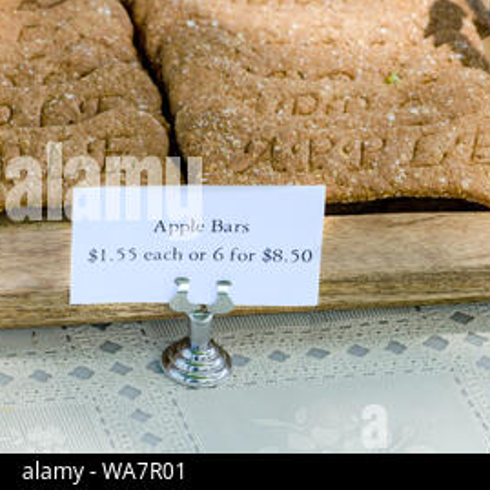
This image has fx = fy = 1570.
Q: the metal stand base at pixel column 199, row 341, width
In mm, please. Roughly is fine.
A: 21 millimeters.
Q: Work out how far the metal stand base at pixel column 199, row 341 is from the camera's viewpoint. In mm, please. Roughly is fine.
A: 562 millimeters.
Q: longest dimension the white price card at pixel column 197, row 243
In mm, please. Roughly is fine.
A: 84 millimeters.
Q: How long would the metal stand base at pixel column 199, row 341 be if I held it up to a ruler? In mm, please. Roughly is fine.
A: 39 millimeters.
